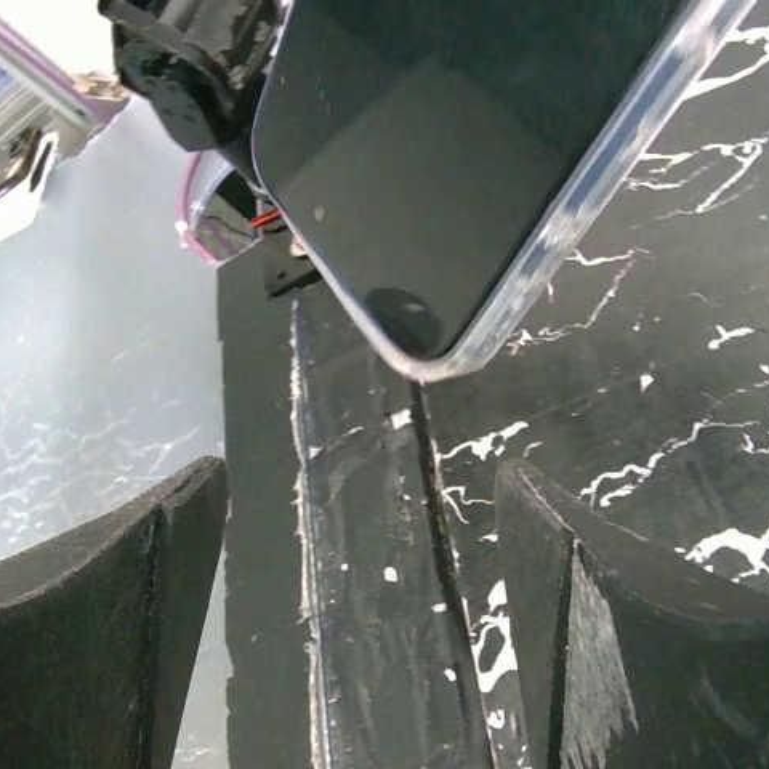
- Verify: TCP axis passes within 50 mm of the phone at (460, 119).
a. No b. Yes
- a
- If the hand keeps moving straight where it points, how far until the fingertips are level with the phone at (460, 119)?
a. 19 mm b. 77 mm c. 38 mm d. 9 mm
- a
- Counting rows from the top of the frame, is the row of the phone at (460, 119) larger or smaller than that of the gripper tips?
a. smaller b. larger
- a
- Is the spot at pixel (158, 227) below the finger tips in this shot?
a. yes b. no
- b
